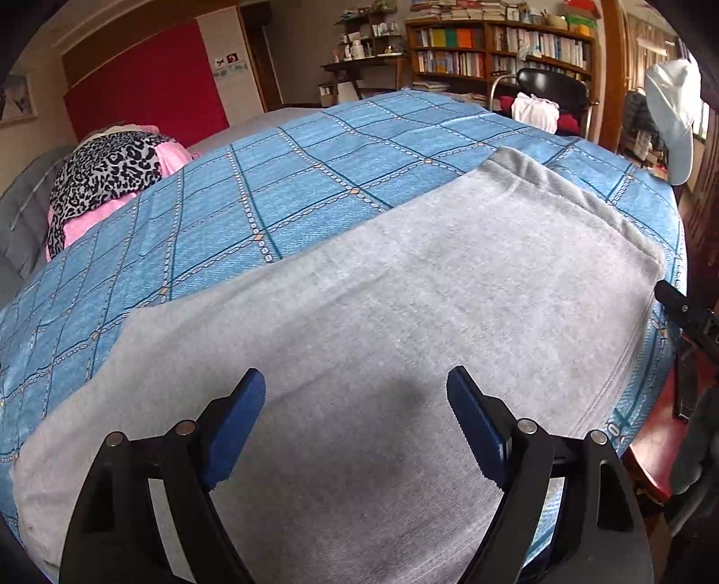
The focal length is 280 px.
how much behind the spot at (532, 385) is the spot at (506, 299) Answer: About 3.6 cm
What's the camera's distance to the spot at (216, 376)? Answer: About 15.0 cm
distance camera the spot at (234, 169) Answer: About 47.8 cm
